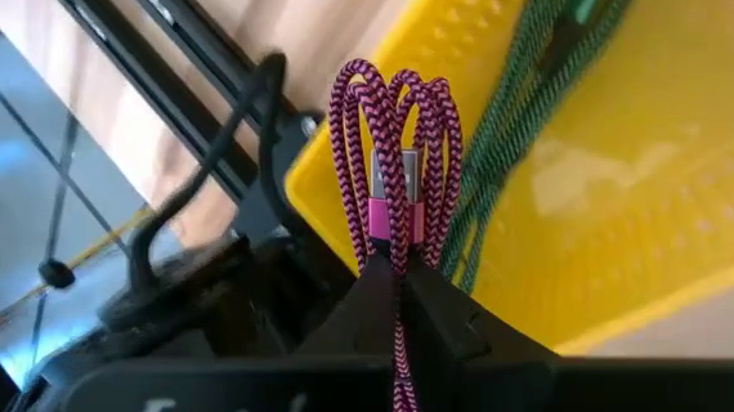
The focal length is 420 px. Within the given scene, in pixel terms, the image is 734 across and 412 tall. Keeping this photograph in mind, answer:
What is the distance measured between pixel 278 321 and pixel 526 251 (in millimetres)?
117

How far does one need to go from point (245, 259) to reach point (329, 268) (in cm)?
4.1

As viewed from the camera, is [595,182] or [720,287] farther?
[595,182]

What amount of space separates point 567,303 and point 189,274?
0.461ft

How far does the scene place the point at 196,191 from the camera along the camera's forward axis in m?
0.183

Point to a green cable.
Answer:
[532,86]

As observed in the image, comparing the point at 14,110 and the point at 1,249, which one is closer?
the point at 14,110

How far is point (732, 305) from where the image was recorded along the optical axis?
0.569ft

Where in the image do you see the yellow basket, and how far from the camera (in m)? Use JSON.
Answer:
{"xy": [616, 216], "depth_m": 0.169}

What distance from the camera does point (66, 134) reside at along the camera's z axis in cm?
212.2

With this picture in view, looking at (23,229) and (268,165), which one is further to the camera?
(23,229)

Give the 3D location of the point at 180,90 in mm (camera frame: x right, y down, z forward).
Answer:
(-127, -78, 281)

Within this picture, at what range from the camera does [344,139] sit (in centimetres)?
11.3

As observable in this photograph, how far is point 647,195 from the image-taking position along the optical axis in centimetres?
16.1

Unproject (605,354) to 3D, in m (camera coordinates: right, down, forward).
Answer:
(0.120, 0.075, 0.209)

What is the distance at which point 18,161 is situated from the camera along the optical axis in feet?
8.298

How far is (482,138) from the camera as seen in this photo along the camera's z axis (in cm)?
15.3

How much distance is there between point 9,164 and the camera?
2.602m

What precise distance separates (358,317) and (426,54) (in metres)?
0.098
